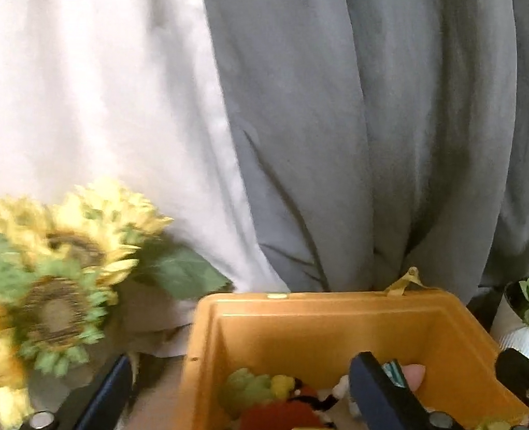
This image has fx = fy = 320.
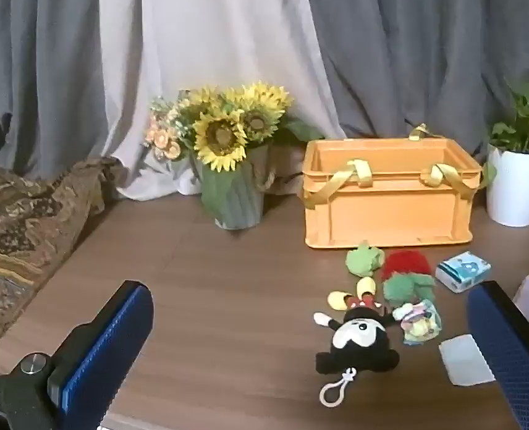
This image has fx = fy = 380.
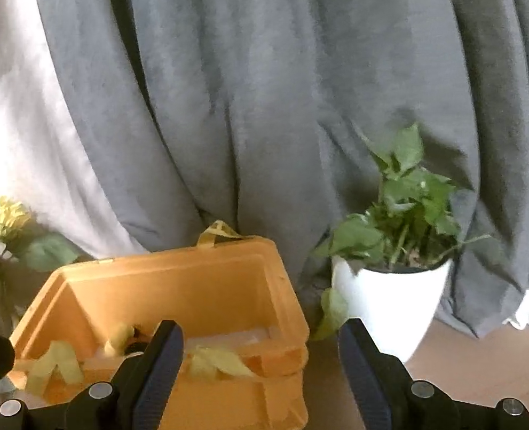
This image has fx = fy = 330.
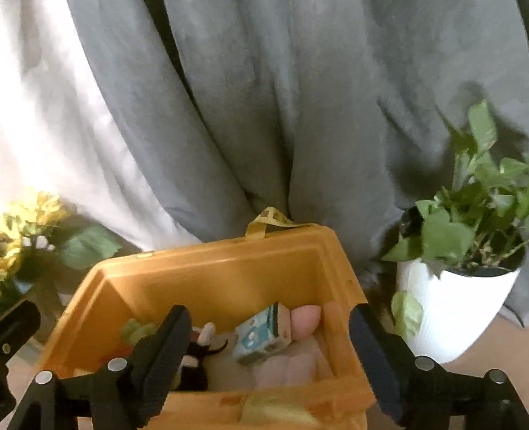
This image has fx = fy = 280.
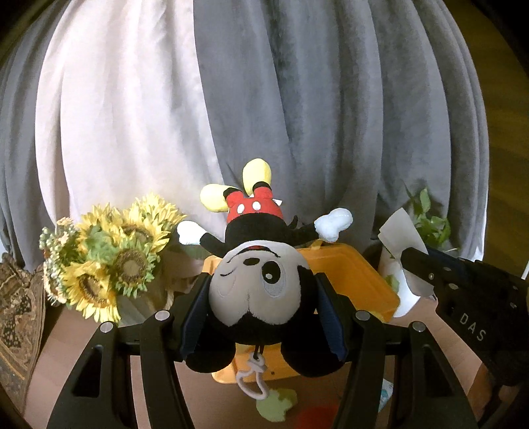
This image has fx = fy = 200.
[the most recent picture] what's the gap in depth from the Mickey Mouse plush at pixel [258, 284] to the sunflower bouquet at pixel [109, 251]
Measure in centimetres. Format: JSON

{"value_cm": 11.5}

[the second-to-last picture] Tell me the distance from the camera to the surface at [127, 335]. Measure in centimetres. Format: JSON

{"value_cm": 28.1}

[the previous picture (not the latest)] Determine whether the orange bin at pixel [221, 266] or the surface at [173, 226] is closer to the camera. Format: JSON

{"value": "orange bin at pixel [221, 266]"}

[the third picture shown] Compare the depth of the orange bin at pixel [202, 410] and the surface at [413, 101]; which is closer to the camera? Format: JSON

{"value": "orange bin at pixel [202, 410]"}

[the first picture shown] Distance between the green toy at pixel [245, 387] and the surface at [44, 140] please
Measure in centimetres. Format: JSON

{"value_cm": 34.0}

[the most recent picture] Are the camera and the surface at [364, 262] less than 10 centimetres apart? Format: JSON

{"value": false}

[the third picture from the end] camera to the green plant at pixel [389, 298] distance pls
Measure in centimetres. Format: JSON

{"value_cm": 30.2}

